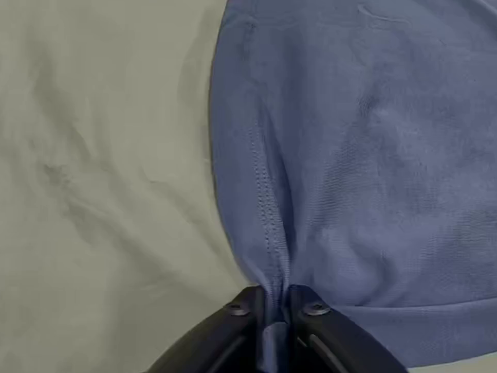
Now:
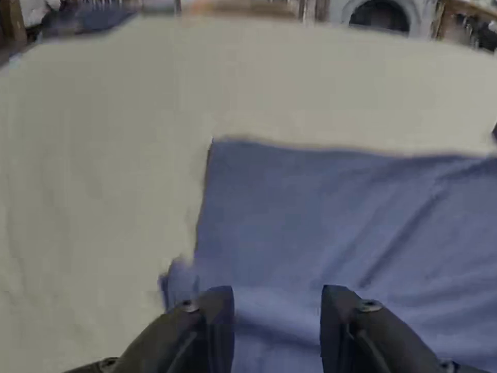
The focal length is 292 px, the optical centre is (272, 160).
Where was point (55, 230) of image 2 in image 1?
[37, 68]
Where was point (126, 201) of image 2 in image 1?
[122, 15]
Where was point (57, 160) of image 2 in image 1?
[46, 8]
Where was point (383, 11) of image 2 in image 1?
out of view
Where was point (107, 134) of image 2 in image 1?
out of view
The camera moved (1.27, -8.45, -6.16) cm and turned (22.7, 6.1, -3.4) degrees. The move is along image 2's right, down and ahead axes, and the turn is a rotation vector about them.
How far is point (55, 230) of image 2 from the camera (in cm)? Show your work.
In image 1: (37, 68)
Lens distortion: too large to triangulate
Depth ≈ 23.5 cm
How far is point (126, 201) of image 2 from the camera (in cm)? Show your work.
In image 1: (122, 15)
Lens distortion: too large to triangulate
Depth ≈ 27.5 cm
